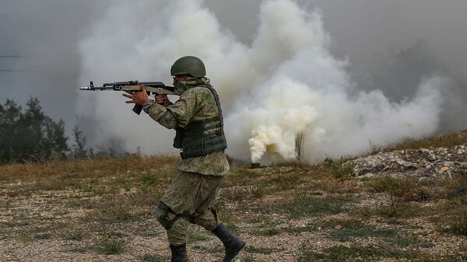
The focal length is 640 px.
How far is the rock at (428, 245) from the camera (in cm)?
708.6
